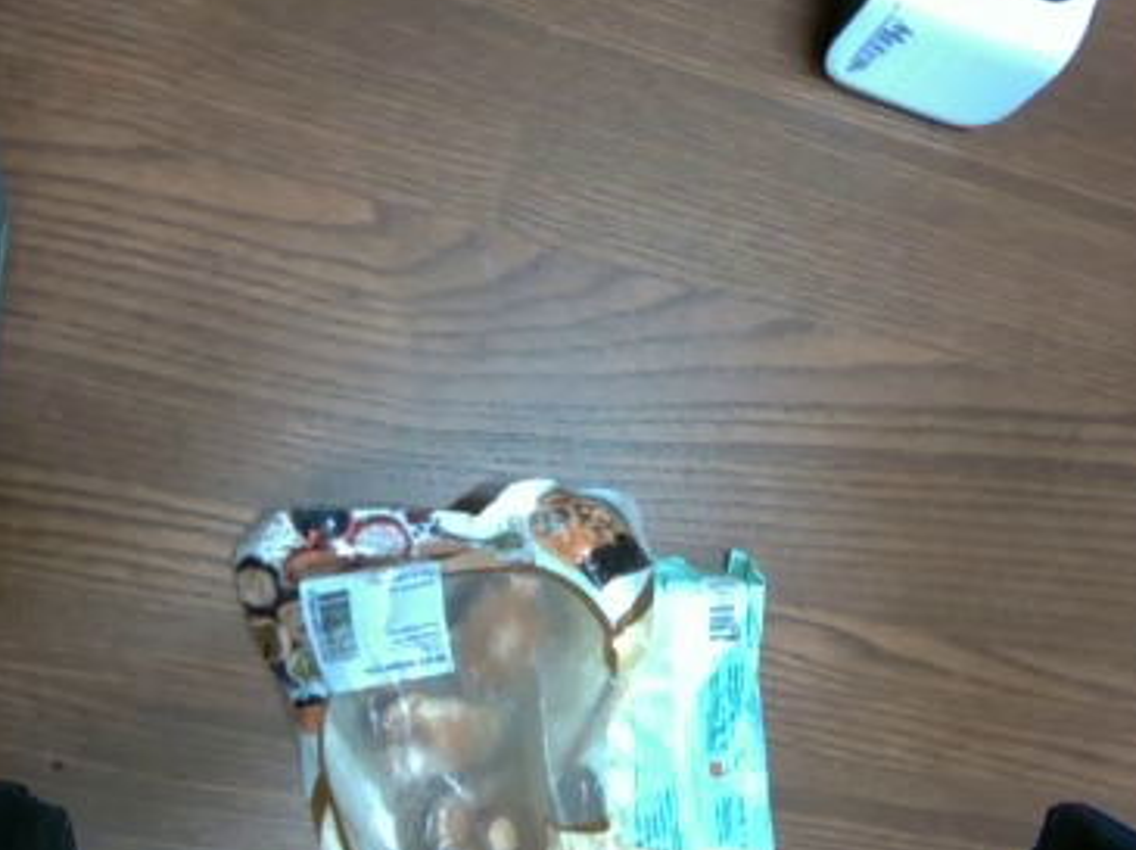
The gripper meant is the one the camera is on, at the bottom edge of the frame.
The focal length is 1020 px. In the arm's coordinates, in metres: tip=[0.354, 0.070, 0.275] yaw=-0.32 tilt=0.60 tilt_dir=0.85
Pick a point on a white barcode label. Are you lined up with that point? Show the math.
White barcode label: pixel (371, 611)
Spot straight below the gripper: (340, 655)
Error right in the image: about 0.010 m
Error up in the image: about 0.015 m
Image right, in the arm's axes = (cos(yaw), sin(yaw)) = (cos(-0.32), sin(-0.32)) = (0.949, -0.315)
Image up, in the arm's axes = (-sin(yaw), cos(yaw)) = (0.315, 0.949)
Move = error right * image right + error up * image up = 0.010 * (0.949, -0.315) + 0.015 * (0.315, 0.949) = (0.014, 0.011) m
Target = tip + move = (0.354, 0.070) + (0.014, 0.011) = (0.368, 0.081) m
Distance to move = sqrt(0.014^2 + 0.011^2) = 0.018 m
Lined up (within 0.02 m)? 0.018 < 0.02, so yes
